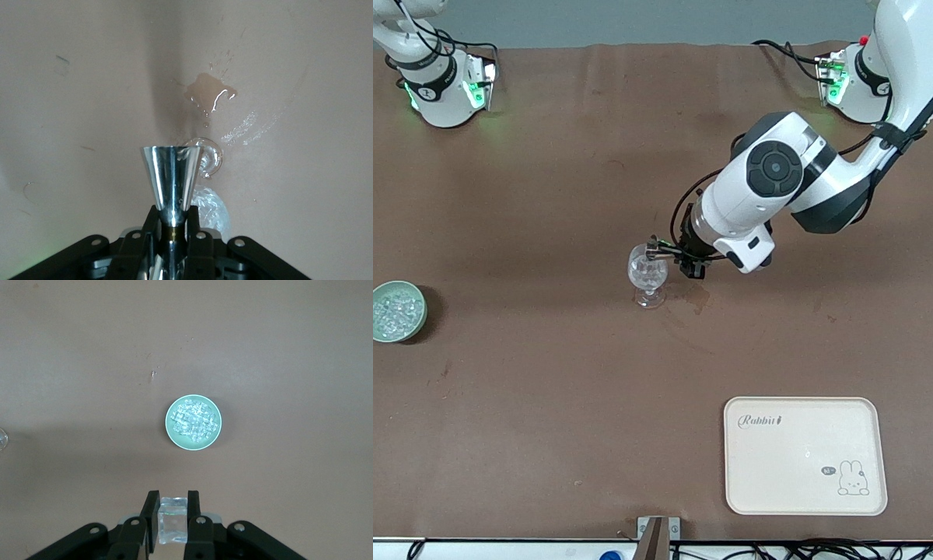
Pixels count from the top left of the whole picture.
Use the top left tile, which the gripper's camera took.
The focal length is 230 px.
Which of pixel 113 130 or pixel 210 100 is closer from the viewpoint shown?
pixel 210 100

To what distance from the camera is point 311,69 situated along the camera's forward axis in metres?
0.283

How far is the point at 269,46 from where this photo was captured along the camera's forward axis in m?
0.278

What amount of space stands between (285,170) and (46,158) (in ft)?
1.308

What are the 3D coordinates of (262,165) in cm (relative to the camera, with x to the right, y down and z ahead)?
(11.5, 3.6, 34.9)

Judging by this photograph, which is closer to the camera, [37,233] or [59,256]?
[59,256]

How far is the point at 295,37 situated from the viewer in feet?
0.887

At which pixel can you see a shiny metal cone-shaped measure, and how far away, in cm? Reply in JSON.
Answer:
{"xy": [172, 175], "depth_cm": 12.5}

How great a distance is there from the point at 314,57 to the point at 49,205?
0.510 meters

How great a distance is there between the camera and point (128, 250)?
10.3 centimetres

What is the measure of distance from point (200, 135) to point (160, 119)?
0.205 ft

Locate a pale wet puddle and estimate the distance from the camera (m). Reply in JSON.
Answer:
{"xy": [210, 93], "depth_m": 0.310}

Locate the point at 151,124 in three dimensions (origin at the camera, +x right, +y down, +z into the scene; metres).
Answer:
(-0.056, -0.027, 0.340)

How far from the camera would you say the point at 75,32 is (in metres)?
0.295

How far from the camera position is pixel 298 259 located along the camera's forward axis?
0.427m

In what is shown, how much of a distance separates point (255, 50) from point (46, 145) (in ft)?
1.179

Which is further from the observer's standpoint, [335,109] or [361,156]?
[361,156]

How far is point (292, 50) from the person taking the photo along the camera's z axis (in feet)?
0.907

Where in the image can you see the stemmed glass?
(211, 205)

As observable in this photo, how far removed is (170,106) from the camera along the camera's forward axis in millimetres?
325
